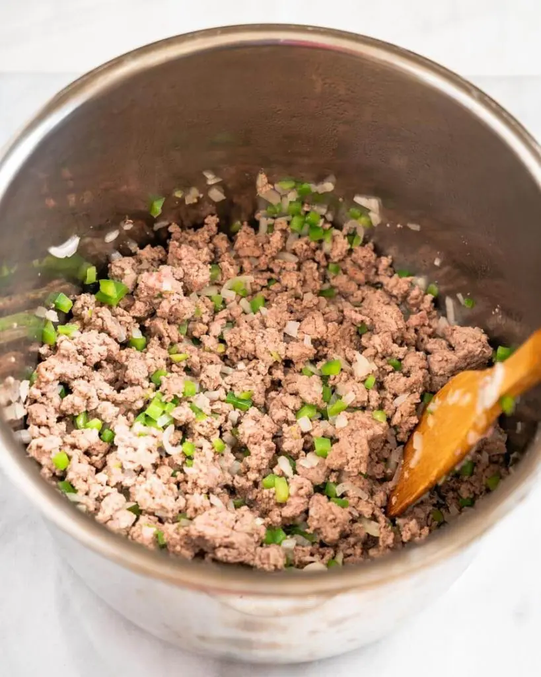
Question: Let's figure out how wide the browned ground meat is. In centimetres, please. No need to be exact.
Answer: Just about 21 centimeters.

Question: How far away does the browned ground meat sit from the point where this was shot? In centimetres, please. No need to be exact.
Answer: 52 centimeters or so.

